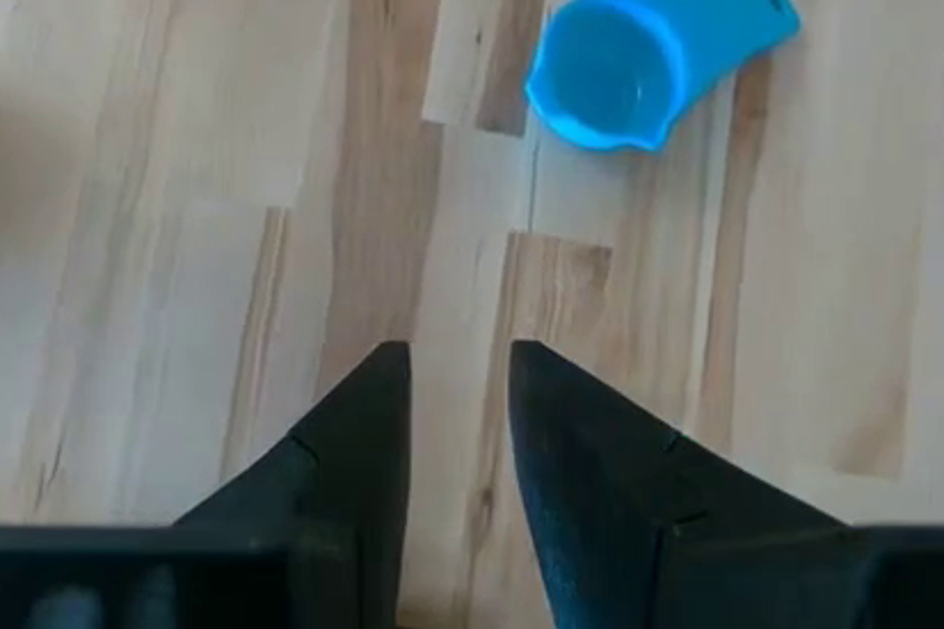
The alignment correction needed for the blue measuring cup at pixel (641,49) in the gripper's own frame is 84 millimetres right and 30 millimetres up.
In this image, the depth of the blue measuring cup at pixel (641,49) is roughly 290 millimetres.
